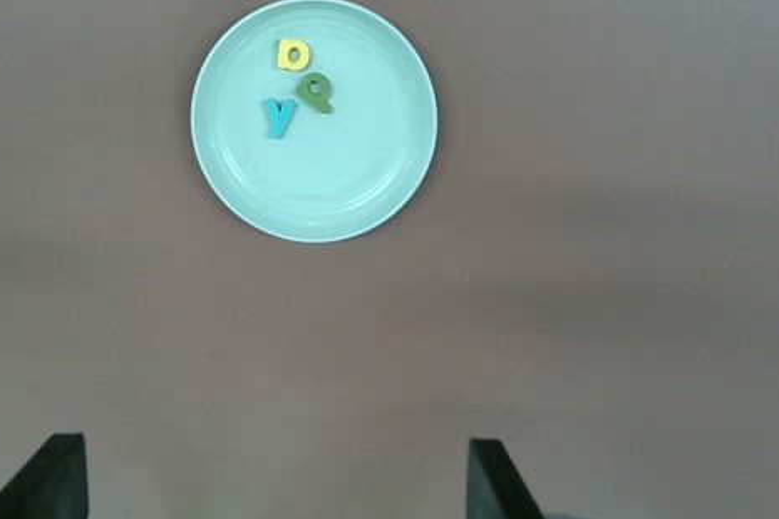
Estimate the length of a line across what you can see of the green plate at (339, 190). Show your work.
Physical size ≈ 20.0 cm
Edge pixels: (190, 119), (438, 119)
Apparent size = 438 - 190 = 248 px
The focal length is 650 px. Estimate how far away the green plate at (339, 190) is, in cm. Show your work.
Depth = focal length · physical size / apparent size = 650 · 20.0 / 248 = 52.4 cm
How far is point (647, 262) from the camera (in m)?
0.576
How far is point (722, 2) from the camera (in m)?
0.511
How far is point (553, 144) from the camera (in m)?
0.548
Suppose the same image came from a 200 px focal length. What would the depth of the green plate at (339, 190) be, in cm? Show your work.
Depth = focal length · physical size / apparent size = 200 · 20.0 / 248 = 16.1 cm
